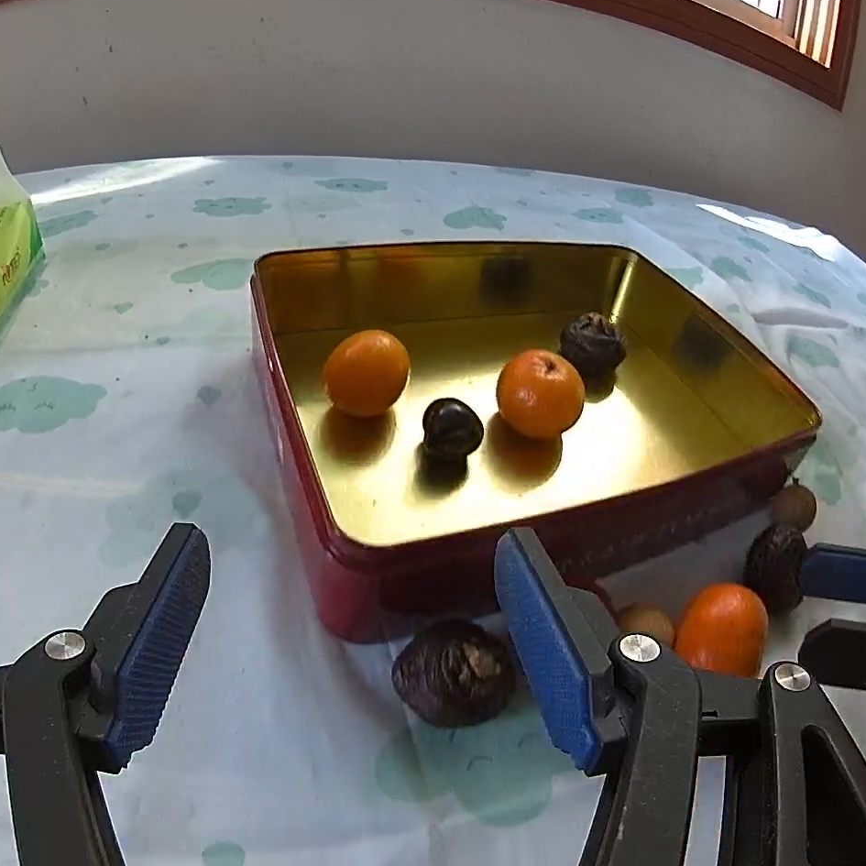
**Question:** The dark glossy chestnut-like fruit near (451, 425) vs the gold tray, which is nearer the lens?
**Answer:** the dark glossy chestnut-like fruit

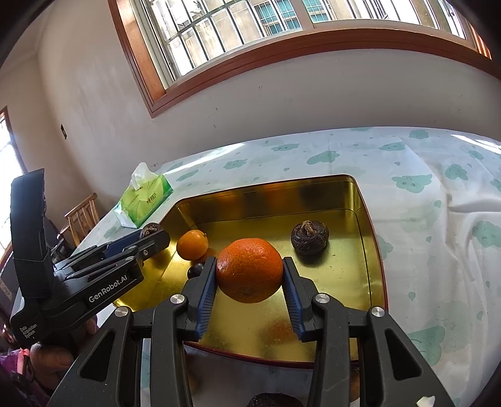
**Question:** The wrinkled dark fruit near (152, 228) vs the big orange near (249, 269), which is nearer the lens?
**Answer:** the big orange

